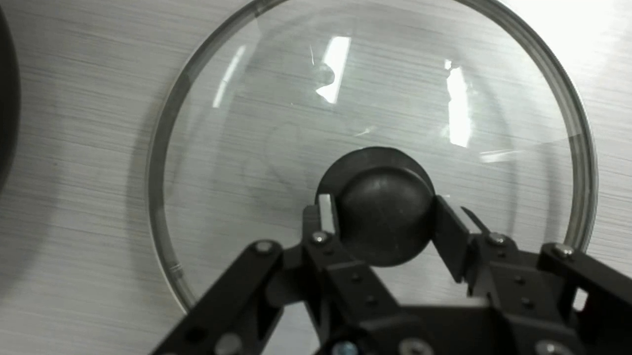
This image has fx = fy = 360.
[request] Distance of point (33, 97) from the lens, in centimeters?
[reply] 22.6 cm
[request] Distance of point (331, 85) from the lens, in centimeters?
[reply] 22.6 cm
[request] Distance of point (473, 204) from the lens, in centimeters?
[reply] 23.8 cm
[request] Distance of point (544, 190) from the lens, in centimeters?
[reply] 23.7 cm
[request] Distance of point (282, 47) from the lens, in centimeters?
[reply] 22.3 cm
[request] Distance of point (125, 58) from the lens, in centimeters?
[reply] 22.3 cm
